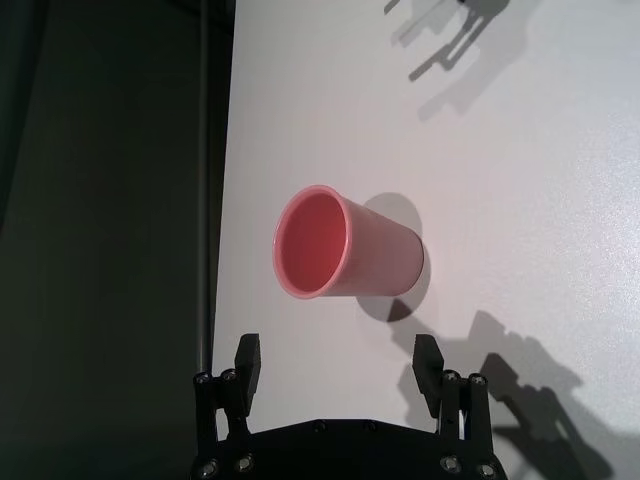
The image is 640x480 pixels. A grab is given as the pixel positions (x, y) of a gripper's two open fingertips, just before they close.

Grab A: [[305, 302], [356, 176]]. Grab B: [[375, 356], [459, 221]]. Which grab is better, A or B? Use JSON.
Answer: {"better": "A", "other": "misses"}

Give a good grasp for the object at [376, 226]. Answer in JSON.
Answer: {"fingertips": [[323, 316], [355, 178]]}

